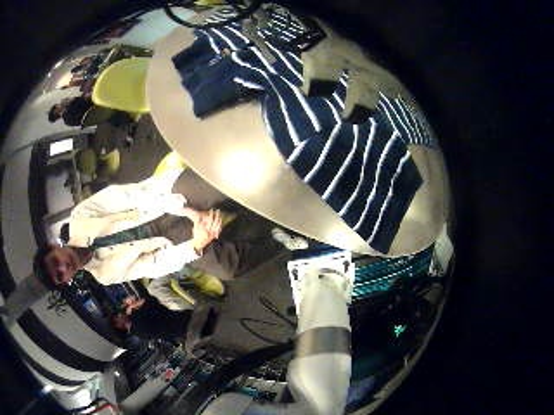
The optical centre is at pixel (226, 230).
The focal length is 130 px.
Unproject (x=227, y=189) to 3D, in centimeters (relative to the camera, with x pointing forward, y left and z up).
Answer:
(19.4, -0.3, 6.3)

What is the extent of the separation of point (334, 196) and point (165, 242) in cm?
68.4

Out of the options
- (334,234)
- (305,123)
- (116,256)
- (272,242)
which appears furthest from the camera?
(272,242)

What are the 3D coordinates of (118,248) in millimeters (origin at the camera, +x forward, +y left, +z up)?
(512, 516, -87)

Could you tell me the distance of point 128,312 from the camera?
38.19 inches

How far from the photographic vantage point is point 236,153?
16.9 cm

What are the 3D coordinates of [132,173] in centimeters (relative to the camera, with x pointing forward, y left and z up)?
(161.9, 142.1, 86.7)

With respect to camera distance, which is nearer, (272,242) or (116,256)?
(116,256)

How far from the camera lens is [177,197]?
51.4 cm

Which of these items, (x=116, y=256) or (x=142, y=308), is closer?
(x=116, y=256)

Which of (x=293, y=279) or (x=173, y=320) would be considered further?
(x=173, y=320)

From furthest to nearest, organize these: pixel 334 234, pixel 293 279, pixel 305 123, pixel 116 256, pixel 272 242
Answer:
pixel 272 242
pixel 116 256
pixel 293 279
pixel 334 234
pixel 305 123

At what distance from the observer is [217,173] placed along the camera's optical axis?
193 mm

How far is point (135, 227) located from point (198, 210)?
0.34m

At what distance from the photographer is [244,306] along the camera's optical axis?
55.83 inches

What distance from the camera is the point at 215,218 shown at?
530 mm

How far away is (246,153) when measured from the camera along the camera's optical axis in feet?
0.53

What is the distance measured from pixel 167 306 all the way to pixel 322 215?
131.7cm

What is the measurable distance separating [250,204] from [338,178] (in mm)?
121

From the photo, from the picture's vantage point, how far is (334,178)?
0.379 feet

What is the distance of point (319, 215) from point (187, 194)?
19.11 inches

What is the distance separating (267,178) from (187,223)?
49.8cm

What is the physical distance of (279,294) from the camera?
1.15 meters
